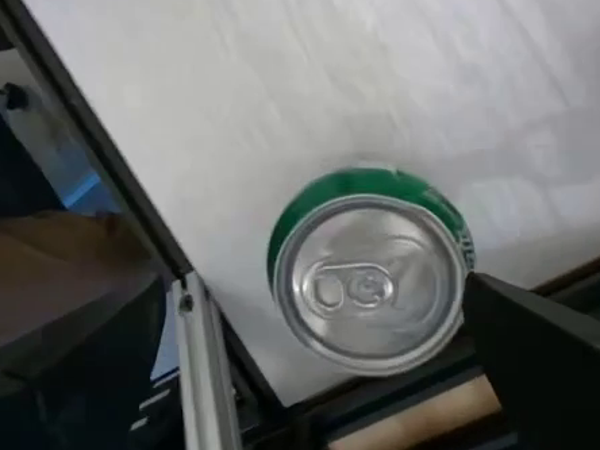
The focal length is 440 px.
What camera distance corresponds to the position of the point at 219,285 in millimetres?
266

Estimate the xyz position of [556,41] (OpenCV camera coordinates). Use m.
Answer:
(0.122, -0.088, 0.213)

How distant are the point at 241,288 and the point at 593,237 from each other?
0.19 m

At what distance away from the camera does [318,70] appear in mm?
233

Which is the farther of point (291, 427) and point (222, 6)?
point (291, 427)

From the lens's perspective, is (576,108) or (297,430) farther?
(297,430)

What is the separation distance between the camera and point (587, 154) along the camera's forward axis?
221mm

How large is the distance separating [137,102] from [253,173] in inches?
3.21

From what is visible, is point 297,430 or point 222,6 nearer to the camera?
point 222,6

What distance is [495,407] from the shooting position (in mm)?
252

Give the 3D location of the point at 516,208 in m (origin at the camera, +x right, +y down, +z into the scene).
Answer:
(0.112, -0.008, 0.231)

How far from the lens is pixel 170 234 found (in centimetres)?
26.8

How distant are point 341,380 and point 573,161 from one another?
0.567 ft

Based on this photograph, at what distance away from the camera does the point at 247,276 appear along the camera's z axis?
263 mm

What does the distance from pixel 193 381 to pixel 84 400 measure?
0.17 m

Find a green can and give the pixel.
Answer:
(368, 268)

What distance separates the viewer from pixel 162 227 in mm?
267

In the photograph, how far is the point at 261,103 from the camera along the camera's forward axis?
0.24 metres
